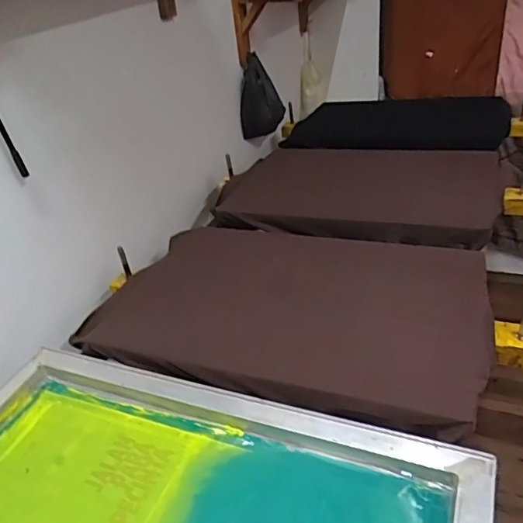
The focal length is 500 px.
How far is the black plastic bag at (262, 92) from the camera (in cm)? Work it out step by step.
Edges: (253, 51), (265, 136)
Real size: about 26.3 cm
Size in the image = sqrt((265 - 253)^2 + (136 - 51)^2) = 86 px
Depth = focal length * real size / size in the image = 500 * 26.3 / 86 = 152.9 cm
